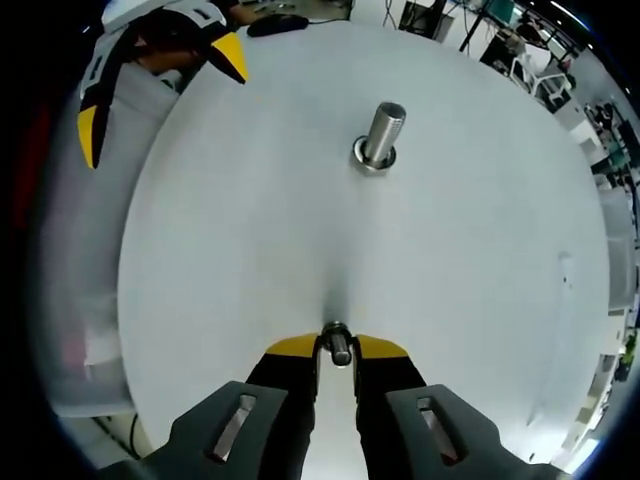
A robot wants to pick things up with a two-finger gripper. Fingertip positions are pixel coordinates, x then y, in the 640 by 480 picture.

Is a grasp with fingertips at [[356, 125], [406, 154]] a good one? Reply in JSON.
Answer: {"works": true}

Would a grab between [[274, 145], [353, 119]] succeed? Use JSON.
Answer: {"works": false, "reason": "misses"}

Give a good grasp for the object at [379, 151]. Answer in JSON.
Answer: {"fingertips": [[365, 117], [397, 164]]}

